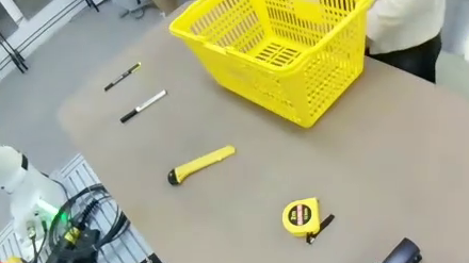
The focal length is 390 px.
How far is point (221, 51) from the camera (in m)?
0.658
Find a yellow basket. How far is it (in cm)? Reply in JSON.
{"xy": [277, 35], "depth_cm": 91.1}
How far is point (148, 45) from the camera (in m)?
1.120
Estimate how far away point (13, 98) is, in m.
3.282
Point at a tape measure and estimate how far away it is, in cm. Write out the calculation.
Location: (301, 222)
Opposite edges: (291, 203), (319, 231)
Apparent size = √((319 − 291)² + (231 − 203)²) = 40 px
Real size ≈ 6.6 cm
Distance from the camera = focal length × real size ÷ apparent size = 390 × 6.6 ÷ 40 = 64.3 cm
